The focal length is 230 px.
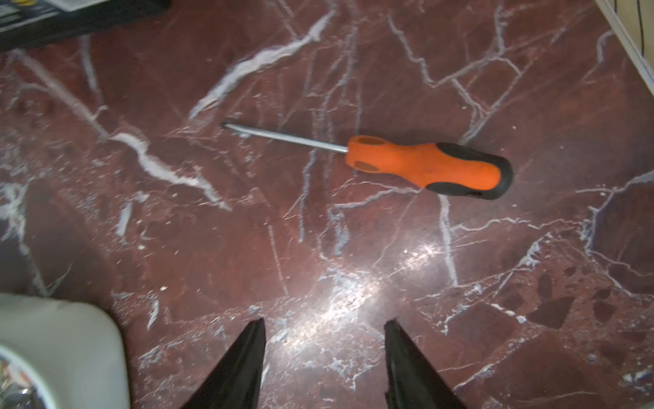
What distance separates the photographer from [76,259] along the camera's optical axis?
0.711 feet

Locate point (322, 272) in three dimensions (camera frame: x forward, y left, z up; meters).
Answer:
(0.190, -0.001, -0.055)

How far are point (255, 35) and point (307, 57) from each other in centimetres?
4.2

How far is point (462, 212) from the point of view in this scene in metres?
0.17

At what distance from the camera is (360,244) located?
0.18m

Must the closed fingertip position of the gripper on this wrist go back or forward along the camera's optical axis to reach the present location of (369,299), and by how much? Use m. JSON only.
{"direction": "forward", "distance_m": 0.094}

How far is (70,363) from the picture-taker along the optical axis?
17.4 cm

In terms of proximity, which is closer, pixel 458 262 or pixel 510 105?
pixel 510 105

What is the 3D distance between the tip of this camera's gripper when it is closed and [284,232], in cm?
10.1

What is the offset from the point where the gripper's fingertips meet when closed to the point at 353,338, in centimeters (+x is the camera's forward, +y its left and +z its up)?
(10.1, -2.7, -5.9)

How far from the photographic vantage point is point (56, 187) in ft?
0.68

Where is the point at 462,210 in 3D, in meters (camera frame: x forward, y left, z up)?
(0.169, -0.104, -0.006)

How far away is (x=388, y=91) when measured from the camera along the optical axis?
161 mm

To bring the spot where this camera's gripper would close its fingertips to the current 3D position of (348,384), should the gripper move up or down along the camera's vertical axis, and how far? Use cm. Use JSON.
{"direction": "down", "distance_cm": 10.2}

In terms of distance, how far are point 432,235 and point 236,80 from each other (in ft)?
0.60

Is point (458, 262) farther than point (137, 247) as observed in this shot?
No

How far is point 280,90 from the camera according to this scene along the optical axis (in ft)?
0.56

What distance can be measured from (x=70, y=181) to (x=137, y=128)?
3.29 inches

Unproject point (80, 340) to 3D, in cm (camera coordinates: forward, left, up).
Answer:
(18.8, 19.7, -10.6)

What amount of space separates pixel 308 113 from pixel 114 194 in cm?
18.2

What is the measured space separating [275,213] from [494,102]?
0.17m

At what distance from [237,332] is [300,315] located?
0.06 meters

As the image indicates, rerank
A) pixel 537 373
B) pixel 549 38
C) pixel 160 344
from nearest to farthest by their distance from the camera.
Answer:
pixel 549 38
pixel 537 373
pixel 160 344

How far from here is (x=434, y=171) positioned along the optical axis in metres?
0.14

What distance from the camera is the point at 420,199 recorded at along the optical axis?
0.561 ft

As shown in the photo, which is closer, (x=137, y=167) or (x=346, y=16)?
(x=346, y=16)

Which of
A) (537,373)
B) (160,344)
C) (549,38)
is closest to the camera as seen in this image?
(549,38)
